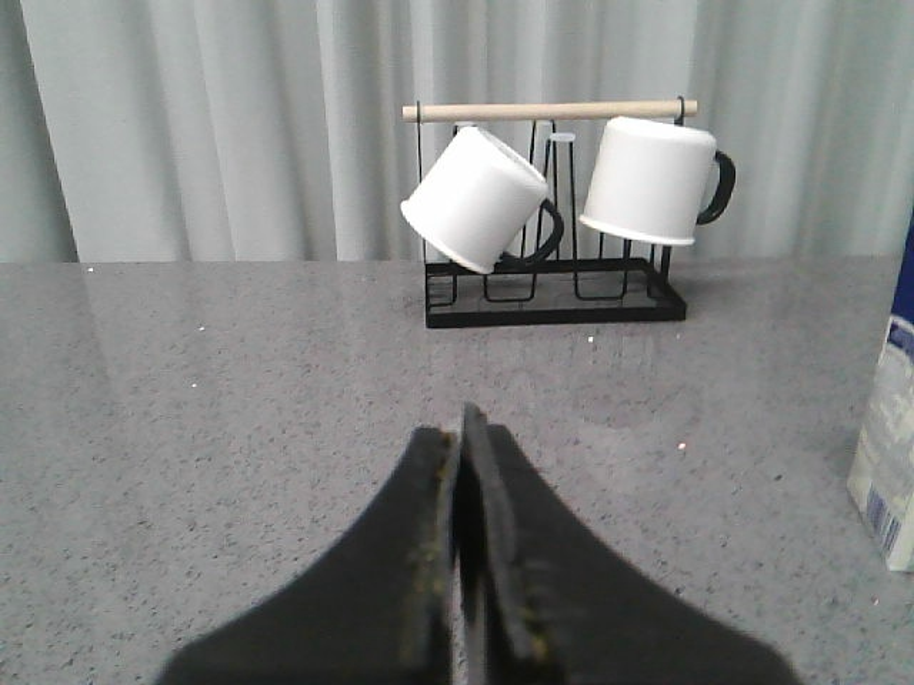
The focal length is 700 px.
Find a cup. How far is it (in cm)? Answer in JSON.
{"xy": [651, 170], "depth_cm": 52.8}
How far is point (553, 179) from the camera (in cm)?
63.6
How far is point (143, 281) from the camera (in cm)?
72.3
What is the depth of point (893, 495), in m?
0.347
